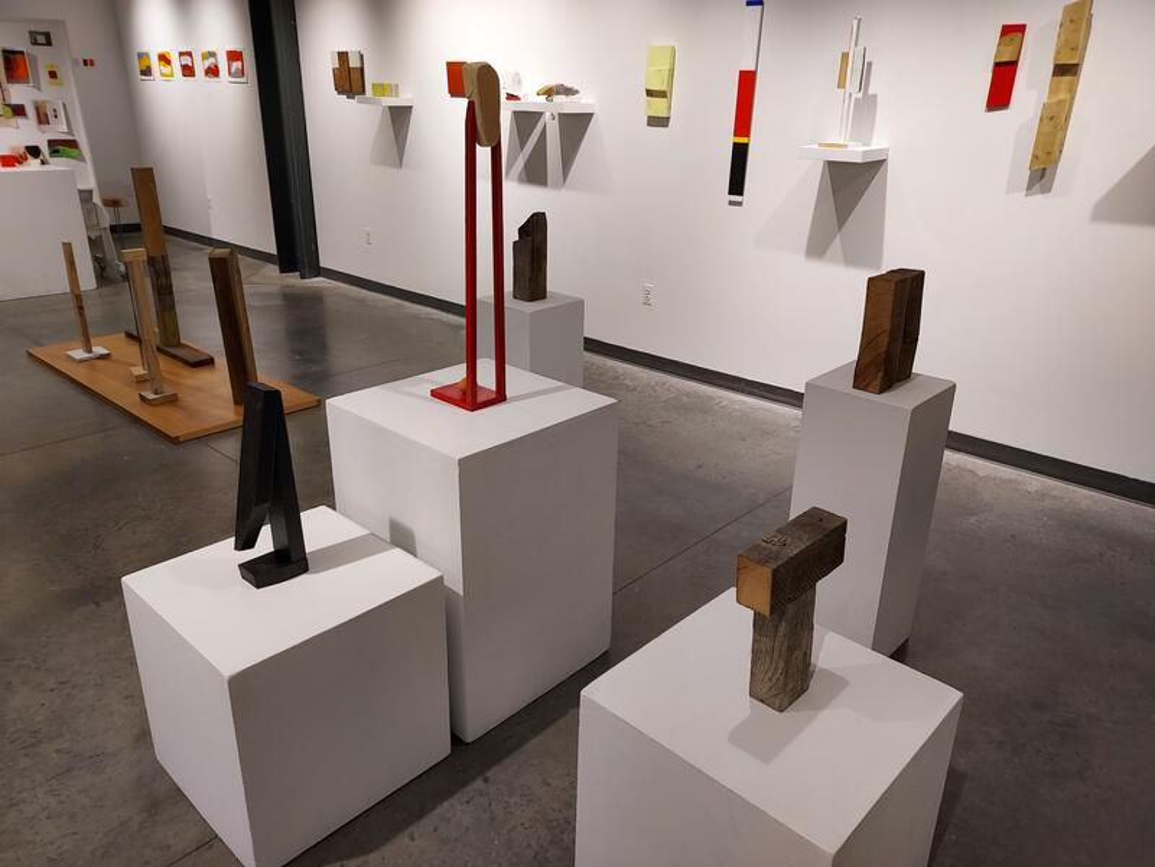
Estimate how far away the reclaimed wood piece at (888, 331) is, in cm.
216.4
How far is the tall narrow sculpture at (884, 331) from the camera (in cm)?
216.4
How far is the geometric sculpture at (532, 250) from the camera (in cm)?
281.0
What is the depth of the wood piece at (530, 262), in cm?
281.0
